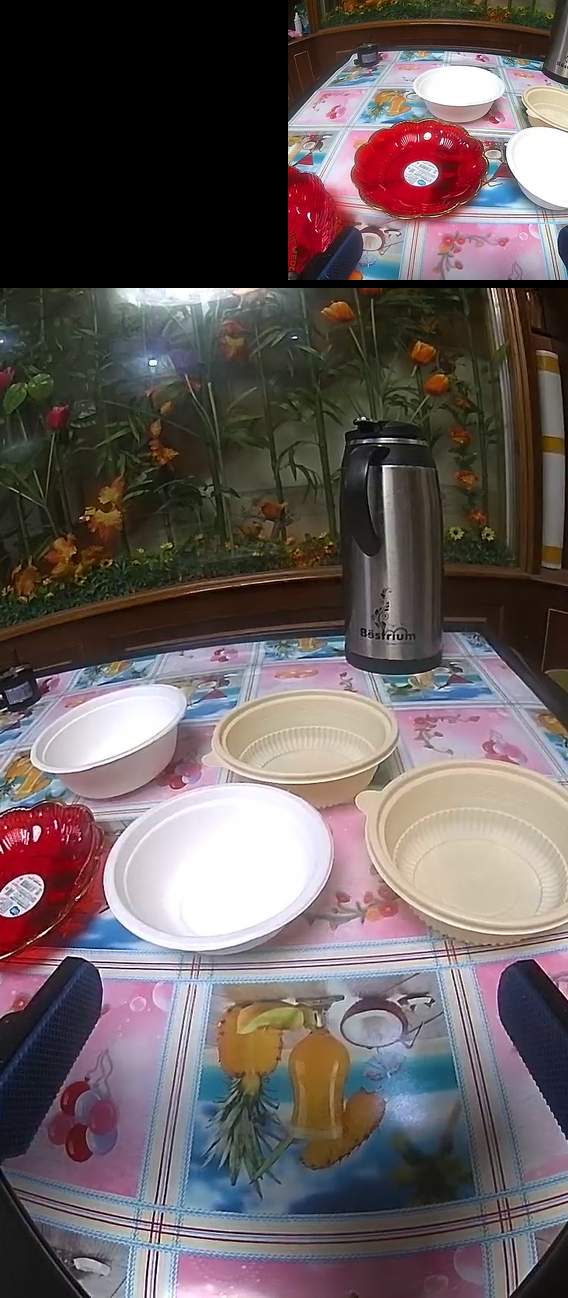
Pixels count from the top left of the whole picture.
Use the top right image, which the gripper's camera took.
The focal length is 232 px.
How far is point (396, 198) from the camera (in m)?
0.258
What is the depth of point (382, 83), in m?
0.469
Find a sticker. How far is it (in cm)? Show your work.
Position in the image: (418, 169)
Opposite edges: (403, 173), (438, 173)
Size in the image = 438 - 403 = 35 px
Real size ≈ 4.5 cm
Depth = focal length × real size / size in the image = 232 × 4.5 / 35 = 29.8 cm
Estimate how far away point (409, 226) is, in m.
0.233
